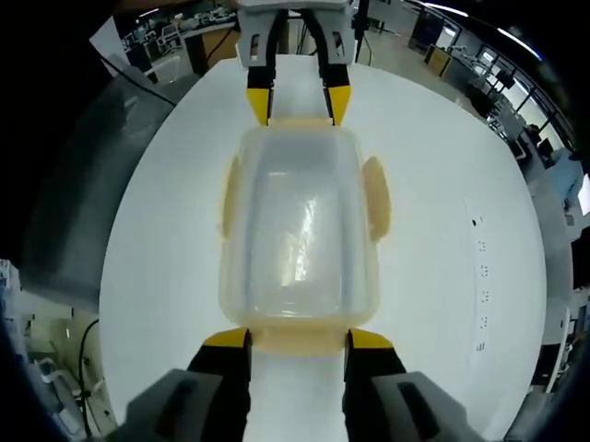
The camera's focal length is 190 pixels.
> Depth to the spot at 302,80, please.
Depth: 0.316 m.
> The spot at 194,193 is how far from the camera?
Around 0.222 m.
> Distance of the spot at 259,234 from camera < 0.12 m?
No
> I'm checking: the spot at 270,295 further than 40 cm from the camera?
No
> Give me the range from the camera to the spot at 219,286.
Roughly 0.187 m.
